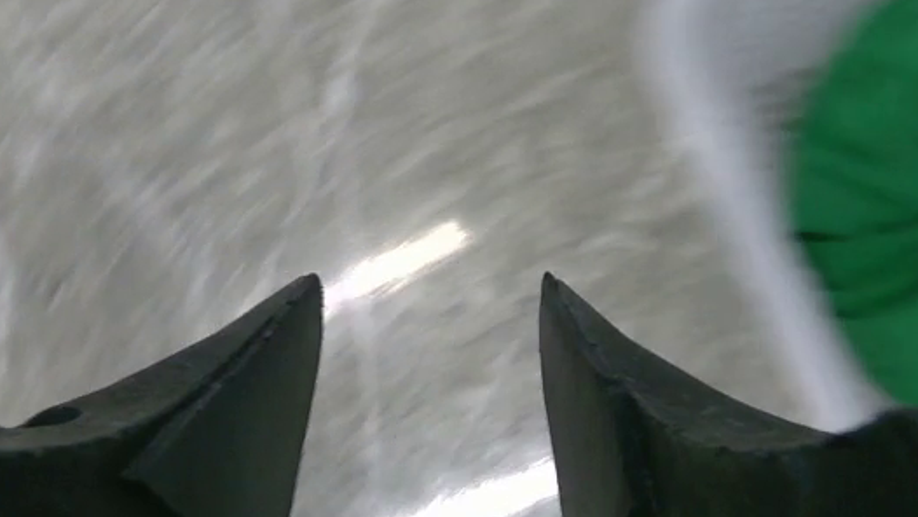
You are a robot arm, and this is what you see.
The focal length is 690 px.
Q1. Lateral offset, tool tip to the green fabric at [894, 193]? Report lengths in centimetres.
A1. Right: 20.0 centimetres.

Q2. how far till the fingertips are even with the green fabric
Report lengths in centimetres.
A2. 11.9 centimetres.

